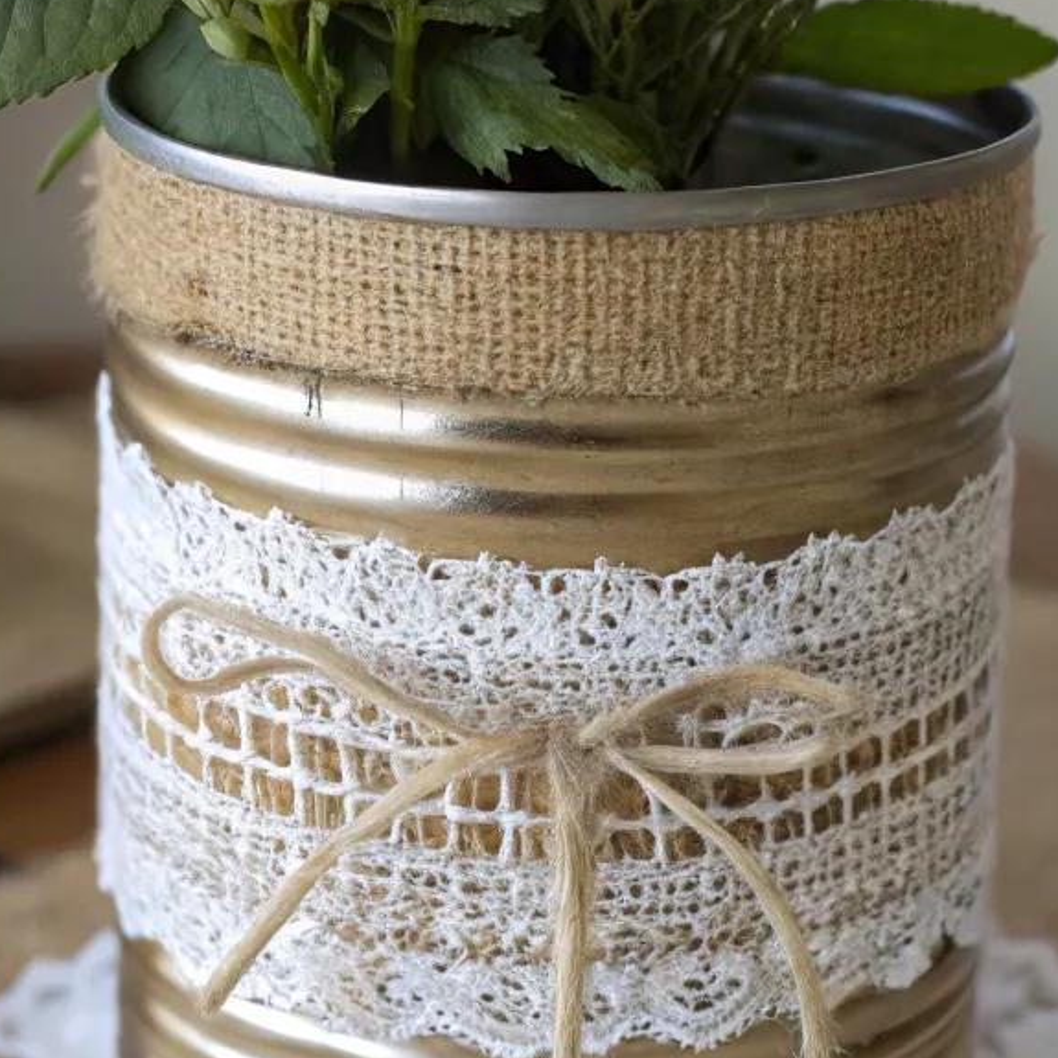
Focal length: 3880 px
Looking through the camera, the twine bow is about 35.6 cm away.
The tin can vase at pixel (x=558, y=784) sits 35.5 cm from the camera.
